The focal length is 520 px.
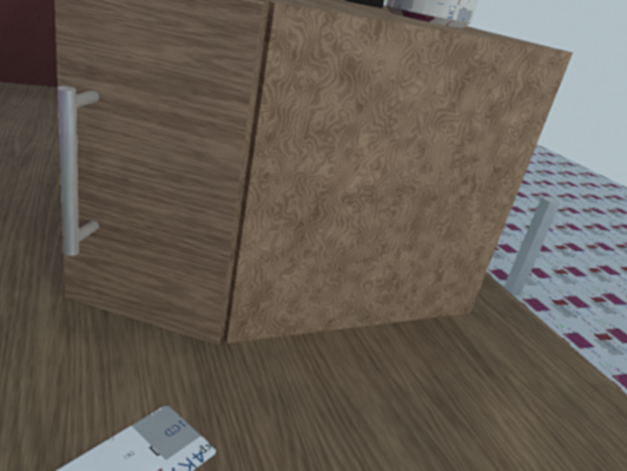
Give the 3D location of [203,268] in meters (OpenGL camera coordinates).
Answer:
(-0.087, -0.026, -0.405)

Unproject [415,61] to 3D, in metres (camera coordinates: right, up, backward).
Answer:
(0.075, 0.128, -0.384)

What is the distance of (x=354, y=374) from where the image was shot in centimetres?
43.8

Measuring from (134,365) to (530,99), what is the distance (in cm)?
39.3

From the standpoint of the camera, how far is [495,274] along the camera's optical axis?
2.727 meters

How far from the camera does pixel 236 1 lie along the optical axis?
0.318 meters

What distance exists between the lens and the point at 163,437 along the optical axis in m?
0.344

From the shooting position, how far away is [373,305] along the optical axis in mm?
493

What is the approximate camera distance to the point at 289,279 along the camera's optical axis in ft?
1.429

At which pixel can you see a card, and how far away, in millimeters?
[131, 469], 319 millimeters

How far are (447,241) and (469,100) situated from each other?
0.439ft

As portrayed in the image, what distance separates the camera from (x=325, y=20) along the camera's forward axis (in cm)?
34.1

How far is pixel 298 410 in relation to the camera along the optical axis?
0.390m

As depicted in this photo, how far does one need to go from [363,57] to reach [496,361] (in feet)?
1.010
